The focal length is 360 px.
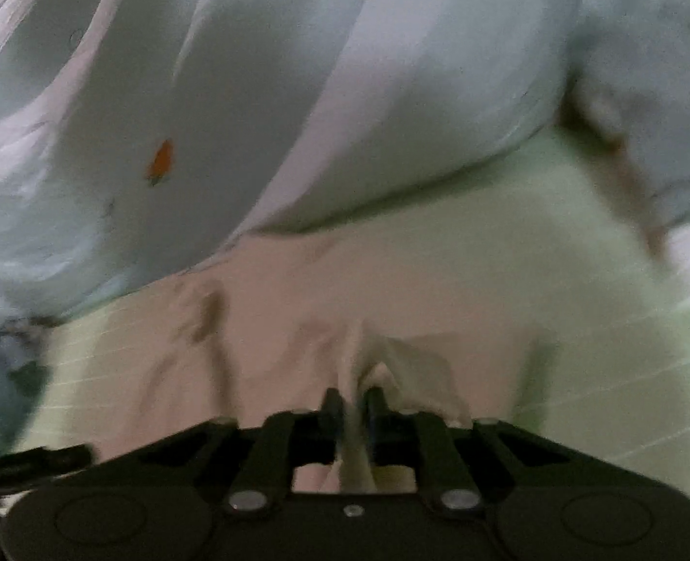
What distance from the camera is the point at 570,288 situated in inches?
8.99

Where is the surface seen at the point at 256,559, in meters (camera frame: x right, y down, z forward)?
(-0.013, 0.039, 0.039)

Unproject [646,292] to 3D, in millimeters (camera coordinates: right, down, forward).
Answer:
(216, 4, 195)

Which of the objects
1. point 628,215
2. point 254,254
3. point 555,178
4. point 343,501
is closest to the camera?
point 343,501

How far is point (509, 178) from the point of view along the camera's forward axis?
34.3 cm

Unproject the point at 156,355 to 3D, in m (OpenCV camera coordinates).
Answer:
(-0.215, 0.081, 0.368)

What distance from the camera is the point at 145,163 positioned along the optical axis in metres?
0.378

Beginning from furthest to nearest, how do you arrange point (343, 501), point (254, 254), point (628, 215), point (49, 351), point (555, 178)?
point (49, 351)
point (254, 254)
point (555, 178)
point (628, 215)
point (343, 501)

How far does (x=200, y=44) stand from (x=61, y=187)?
27.4 cm

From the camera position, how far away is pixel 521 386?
0.643 feet

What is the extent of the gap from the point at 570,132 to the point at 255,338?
43.4 centimetres

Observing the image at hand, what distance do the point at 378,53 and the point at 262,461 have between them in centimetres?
32.7

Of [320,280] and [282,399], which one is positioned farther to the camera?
[320,280]

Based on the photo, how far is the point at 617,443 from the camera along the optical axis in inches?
5.70

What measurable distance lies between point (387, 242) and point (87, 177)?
0.391 meters

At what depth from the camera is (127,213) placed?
1.402ft

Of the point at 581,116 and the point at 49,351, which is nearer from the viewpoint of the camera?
the point at 581,116

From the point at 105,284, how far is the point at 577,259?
2.156ft

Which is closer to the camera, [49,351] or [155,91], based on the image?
[155,91]

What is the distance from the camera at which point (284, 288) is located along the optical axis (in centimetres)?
35.5

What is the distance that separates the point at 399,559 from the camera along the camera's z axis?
4.0 cm

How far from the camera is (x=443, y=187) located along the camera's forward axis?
374 mm

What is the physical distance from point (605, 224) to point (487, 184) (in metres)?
0.133
